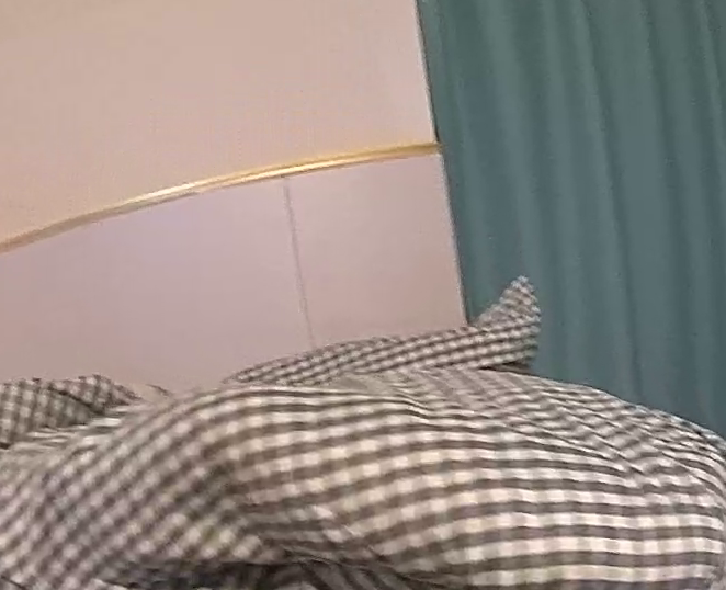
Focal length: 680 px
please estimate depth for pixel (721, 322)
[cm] 167.5 cm
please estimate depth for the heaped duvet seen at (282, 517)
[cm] 46.7 cm
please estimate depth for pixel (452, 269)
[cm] 146.7 cm
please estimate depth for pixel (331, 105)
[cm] 141.0 cm
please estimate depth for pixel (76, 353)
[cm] 135.7 cm
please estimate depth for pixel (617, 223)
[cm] 157.6 cm
